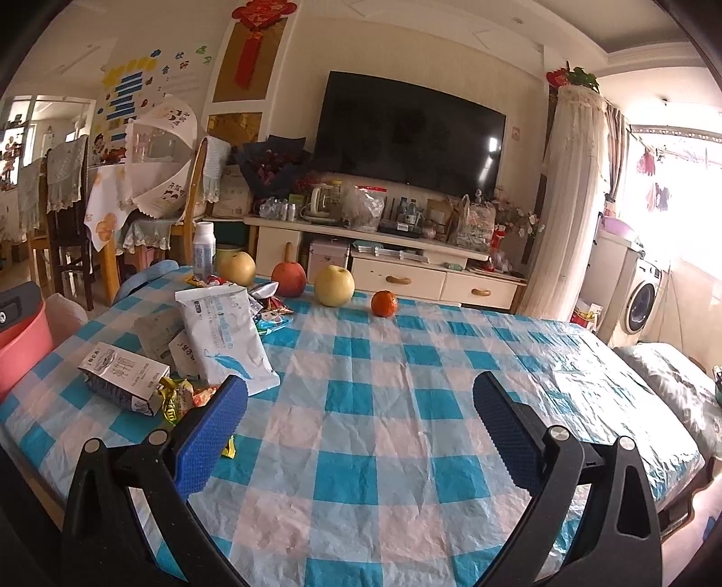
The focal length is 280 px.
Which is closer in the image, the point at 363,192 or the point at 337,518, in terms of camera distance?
the point at 337,518

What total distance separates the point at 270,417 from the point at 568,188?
1.949 m

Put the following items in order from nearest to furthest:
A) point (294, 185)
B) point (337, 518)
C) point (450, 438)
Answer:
point (337, 518) < point (450, 438) < point (294, 185)

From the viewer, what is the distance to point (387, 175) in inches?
64.40

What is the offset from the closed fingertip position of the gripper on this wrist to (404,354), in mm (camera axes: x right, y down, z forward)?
(64, 51, 301)

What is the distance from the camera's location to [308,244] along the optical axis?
1.570 metres

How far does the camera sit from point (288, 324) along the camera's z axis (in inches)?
17.94

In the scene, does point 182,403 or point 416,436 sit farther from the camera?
point 416,436

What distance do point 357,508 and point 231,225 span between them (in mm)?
1662

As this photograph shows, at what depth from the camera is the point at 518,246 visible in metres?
1.807

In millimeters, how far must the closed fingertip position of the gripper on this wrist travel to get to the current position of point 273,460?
166

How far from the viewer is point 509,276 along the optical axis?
5.509 ft

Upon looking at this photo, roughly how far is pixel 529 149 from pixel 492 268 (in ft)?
3.328

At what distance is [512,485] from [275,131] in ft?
6.476

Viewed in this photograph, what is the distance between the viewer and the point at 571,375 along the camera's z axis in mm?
421

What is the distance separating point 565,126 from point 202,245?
6.913ft

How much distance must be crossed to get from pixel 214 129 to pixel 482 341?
2022mm

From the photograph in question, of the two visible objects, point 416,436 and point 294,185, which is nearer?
point 416,436

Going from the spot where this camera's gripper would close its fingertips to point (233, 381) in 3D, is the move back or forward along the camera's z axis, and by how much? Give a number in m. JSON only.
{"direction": "back", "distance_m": 0.031}

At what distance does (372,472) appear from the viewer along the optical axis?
0.225 meters

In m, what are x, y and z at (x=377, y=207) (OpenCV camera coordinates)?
(0.083, -0.503, 1.480)

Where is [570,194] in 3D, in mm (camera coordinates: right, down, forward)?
(1324, -669, 1319)

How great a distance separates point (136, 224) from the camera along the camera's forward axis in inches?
45.72

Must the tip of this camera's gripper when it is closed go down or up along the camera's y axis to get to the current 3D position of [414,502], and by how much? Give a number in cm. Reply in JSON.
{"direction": "down", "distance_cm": 14.5}

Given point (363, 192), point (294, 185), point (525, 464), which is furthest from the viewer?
point (294, 185)

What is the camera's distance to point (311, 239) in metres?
1.556

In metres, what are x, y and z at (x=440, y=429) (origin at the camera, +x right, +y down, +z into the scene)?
(0.089, 0.150, 0.288)
